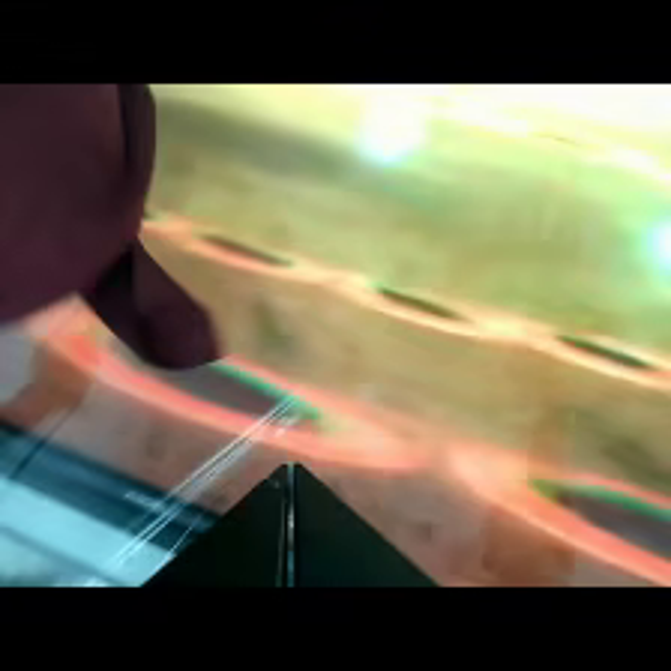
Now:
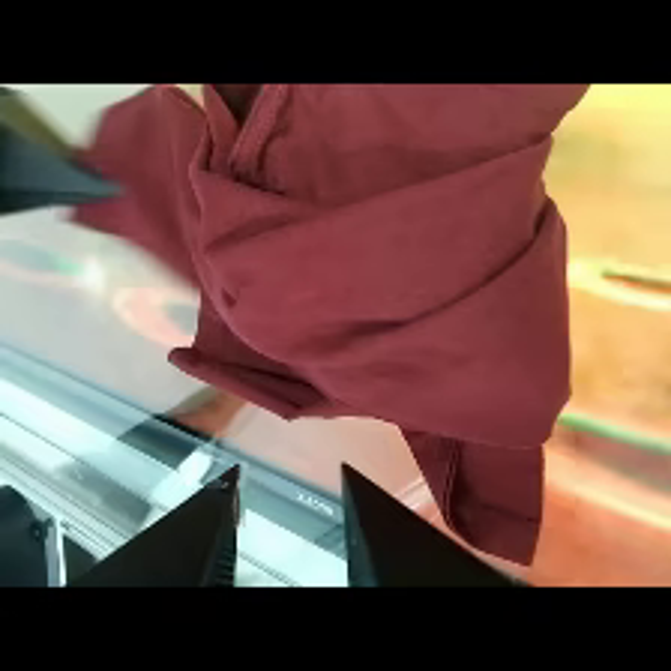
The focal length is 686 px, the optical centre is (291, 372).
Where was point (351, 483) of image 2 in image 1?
on the gripper
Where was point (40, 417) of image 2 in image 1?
out of view
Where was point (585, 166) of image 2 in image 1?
[458, 217]
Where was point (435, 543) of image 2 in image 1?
on the gripper
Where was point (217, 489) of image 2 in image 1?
on the gripper
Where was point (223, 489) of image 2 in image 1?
on the gripper
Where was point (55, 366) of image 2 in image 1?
out of view
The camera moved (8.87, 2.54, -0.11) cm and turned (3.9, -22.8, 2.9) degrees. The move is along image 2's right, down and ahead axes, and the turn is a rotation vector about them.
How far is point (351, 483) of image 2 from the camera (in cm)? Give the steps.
Same point in image 1: it moves with the camera, so can't triangulate
Estimated depth: about 18.0 cm
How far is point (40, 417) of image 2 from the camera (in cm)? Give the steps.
Same point in image 1: out of view, so can't triangulate
Estimated depth: about 69.2 cm
